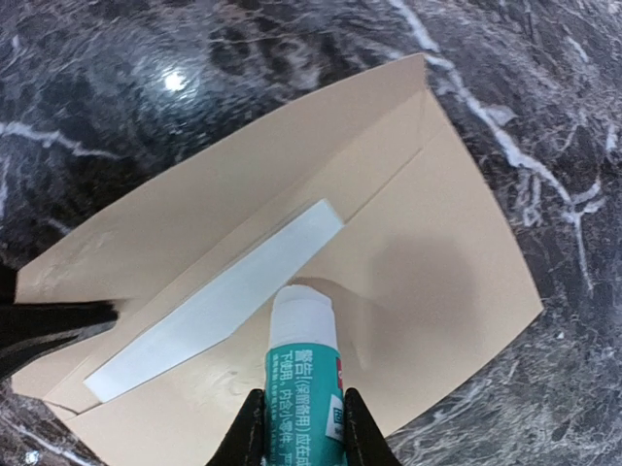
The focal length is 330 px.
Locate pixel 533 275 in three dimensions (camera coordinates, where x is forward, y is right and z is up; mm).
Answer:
(118, 98, -18)

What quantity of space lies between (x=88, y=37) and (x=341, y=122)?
10.7 centimetres

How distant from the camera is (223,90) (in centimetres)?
10.4

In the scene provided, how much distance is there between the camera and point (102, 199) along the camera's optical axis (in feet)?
0.356

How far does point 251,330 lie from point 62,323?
0.213 feet

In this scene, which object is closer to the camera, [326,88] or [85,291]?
[85,291]

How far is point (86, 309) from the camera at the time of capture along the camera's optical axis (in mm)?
81

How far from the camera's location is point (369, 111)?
4.18 inches

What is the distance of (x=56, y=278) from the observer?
0.220ft

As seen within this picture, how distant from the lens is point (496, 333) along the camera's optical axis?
0.398 ft

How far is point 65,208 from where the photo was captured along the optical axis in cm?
10.8

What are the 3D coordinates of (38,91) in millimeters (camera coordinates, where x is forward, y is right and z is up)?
(100, -110, 59)

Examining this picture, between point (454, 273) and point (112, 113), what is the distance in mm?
141

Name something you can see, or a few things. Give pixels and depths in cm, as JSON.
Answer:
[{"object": "narrow white strip", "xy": [215, 301], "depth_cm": 11.4}, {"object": "teal-labelled glue stick", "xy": [302, 365], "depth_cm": 8.3}]

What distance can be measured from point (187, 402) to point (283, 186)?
3.74 inches

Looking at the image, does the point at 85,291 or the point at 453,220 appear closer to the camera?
the point at 85,291

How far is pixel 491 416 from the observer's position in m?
0.129

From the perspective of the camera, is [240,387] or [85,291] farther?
[240,387]
